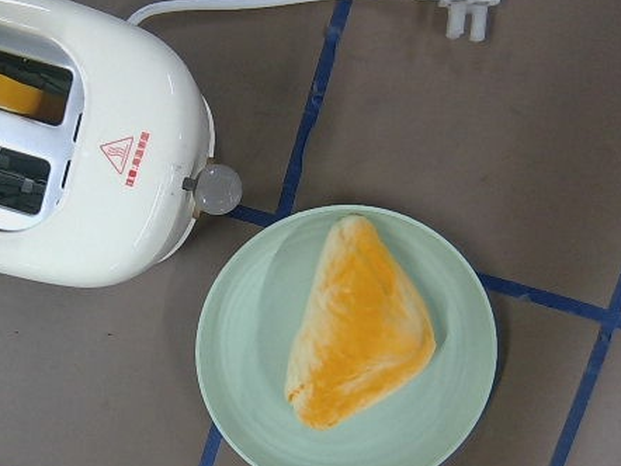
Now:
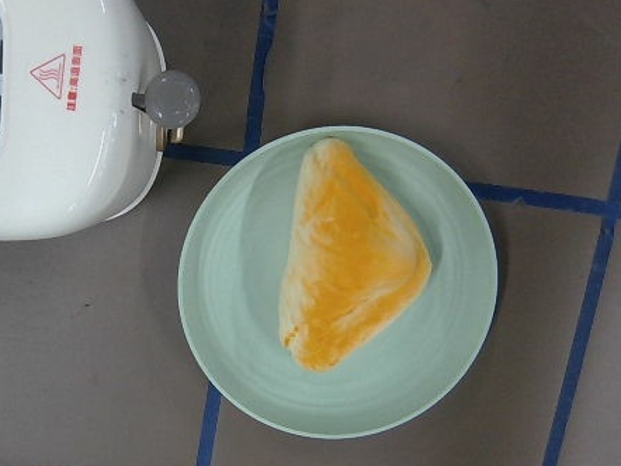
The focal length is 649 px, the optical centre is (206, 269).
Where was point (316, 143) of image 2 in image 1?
[344, 218]
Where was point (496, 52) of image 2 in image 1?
[521, 158]
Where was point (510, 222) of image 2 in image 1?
[514, 316]
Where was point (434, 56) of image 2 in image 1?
[464, 154]
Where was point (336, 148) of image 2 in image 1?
[361, 225]
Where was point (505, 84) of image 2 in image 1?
[525, 189]
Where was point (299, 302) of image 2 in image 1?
[308, 362]
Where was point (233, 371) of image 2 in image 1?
[237, 417]
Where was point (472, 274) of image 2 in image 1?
[473, 359]
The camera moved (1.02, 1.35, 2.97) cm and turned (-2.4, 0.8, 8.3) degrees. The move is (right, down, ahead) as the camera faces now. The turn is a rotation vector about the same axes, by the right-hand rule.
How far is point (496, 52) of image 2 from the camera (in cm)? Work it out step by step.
Same point in image 1: (521, 158)
Lens distortion: small
Without the rotation = (521, 158) rotated by (2.4, -0.8, -8.3) degrees = (492, 87)
Disparity in y = 87 - 52 = 35 px
Pixels from centre = 87 - 269 = -182 px
Depth = (focal length · move down - pixels from centre · move ahead) / disparity = (649 · 1.35 - (-182) · 2.97) / 35 = (876.15 - (-540.54)) / 35 = 1416.69 / 35 = 40.5 cm
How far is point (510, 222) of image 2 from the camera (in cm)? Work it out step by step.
Same point in image 1: (514, 316)
Lens distortion: small
Without the rotation = (514, 316) rotated by (2.4, -0.8, -8.3) degrees = (504, 245)
Disparity in y = 245 - 222 = 23 px
Pixels from centre = 245 - 269 = -24 px
Depth = (focal length · move down - pixels from centre · move ahead) / disparity = (649 · 1.35 - (-24) · 2.97) / 23 = (876.15 - (-71.28)) / 23 = 947.43 / 23 = 41.2 cm
